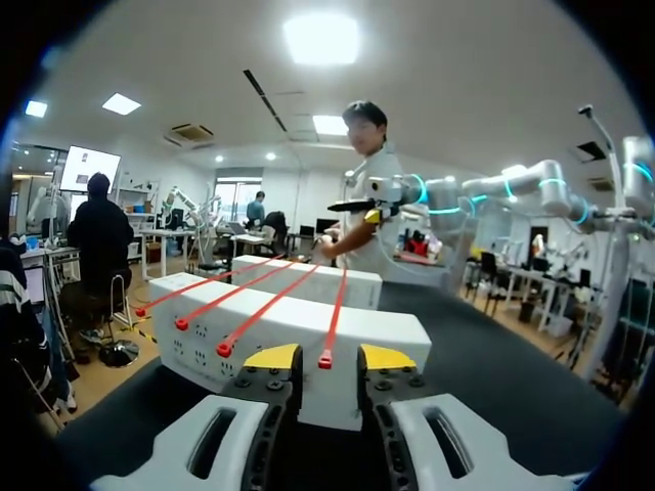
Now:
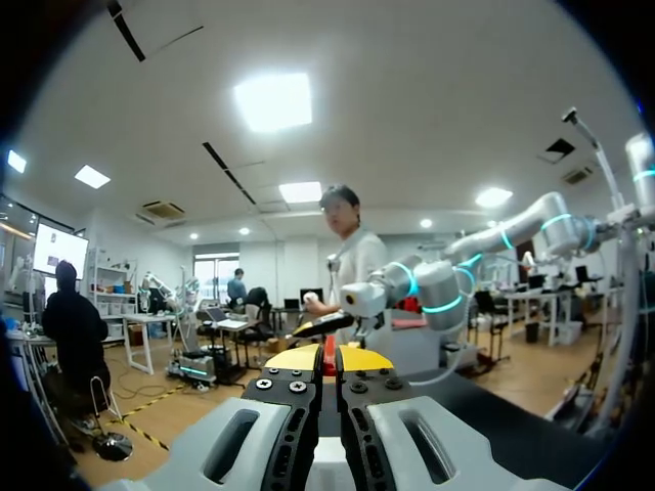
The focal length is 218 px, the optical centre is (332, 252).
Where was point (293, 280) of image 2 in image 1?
[311, 209]
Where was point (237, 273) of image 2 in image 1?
[259, 196]
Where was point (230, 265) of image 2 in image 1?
[252, 189]
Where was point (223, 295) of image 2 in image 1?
[241, 217]
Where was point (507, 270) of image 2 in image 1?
[517, 247]
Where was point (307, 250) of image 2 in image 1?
[330, 182]
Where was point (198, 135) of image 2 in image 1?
[238, 63]
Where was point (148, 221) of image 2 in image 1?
[176, 143]
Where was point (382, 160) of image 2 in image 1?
[416, 108]
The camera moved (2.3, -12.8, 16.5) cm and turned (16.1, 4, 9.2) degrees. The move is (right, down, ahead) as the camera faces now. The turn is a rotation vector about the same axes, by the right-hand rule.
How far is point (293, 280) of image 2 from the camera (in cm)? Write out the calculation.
In image 1: (311, 209)
Lens distortion: small
Without the rotation = (311, 209) rotated by (-16.1, -4, -9.2) degrees = (294, 276)
Disparity in y = 276 − 280 = -4 px, too small to triangulate
Depth ≈ 501.6 cm
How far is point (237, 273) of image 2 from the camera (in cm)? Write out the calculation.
In image 1: (259, 196)
Lens distortion: small
Without the rotation = (259, 196) rotated by (-16.1, -4, -9.2) degrees = (240, 271)
Disparity in x = 240 − 237 = 3 px, too small to triangulate
Depth ≈ 436.6 cm
